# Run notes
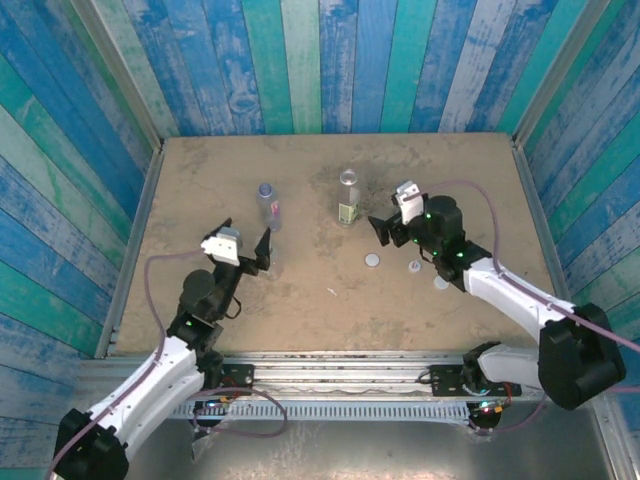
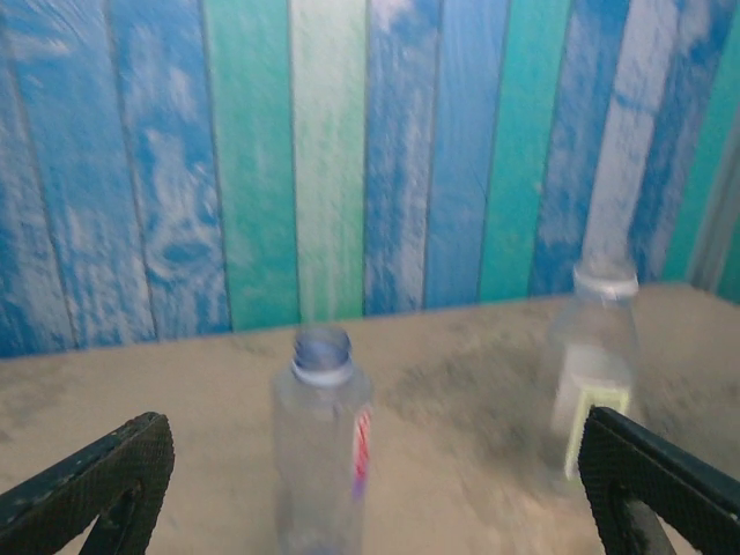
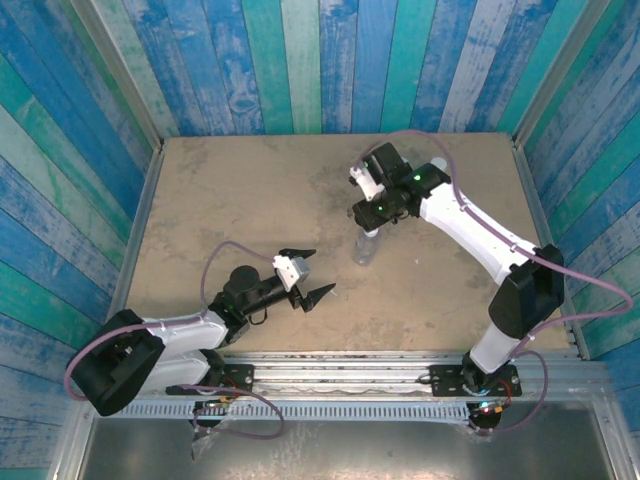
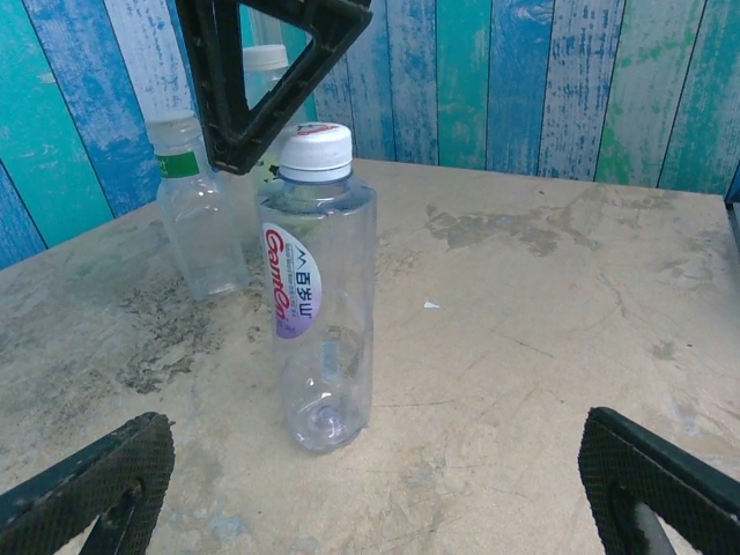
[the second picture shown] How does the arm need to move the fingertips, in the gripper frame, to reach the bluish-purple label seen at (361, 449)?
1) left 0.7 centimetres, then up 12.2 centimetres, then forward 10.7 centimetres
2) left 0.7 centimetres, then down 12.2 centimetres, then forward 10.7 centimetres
2
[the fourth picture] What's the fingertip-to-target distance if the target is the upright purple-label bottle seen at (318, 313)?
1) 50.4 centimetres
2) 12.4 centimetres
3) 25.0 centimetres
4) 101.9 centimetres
2
